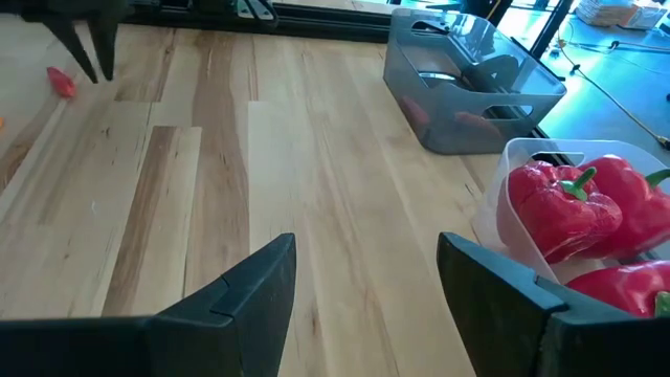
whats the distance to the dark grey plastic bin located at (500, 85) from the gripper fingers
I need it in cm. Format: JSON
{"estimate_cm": 43.0}
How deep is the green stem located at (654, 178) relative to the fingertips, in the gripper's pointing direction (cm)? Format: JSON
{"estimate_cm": 13.9}
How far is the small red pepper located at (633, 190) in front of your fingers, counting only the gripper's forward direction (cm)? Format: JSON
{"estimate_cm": 12.6}
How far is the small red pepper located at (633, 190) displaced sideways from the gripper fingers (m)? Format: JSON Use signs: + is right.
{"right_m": 0.195}
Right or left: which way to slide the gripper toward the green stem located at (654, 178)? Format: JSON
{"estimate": "right"}
